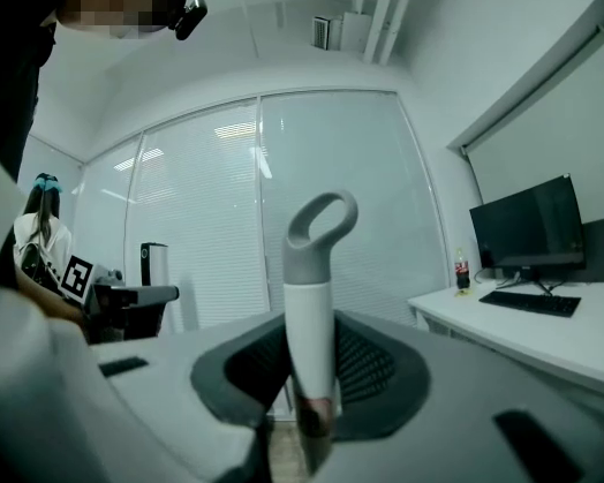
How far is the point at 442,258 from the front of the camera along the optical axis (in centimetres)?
94.1

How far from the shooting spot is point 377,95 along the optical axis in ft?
3.495

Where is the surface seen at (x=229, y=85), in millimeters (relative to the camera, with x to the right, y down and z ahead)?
(-661, -1327, 1139)

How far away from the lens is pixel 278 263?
3.292 feet

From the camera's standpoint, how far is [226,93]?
113.1 centimetres

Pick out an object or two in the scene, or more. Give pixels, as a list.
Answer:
- white broom handle (307, 319)

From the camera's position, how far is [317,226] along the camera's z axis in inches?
39.99

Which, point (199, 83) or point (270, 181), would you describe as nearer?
point (270, 181)

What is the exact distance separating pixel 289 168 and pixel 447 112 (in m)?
1.263

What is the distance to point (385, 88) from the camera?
1.043 m

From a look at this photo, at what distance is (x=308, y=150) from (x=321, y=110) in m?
0.380

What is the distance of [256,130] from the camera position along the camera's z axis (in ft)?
3.548

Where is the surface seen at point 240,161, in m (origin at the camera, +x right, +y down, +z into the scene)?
(-0.417, -0.520, 1.066)

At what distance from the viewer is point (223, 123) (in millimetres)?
1107

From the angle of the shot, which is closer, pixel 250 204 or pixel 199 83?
pixel 250 204

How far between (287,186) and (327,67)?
121.8 centimetres

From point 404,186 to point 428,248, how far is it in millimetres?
440

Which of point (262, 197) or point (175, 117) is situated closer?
point (262, 197)
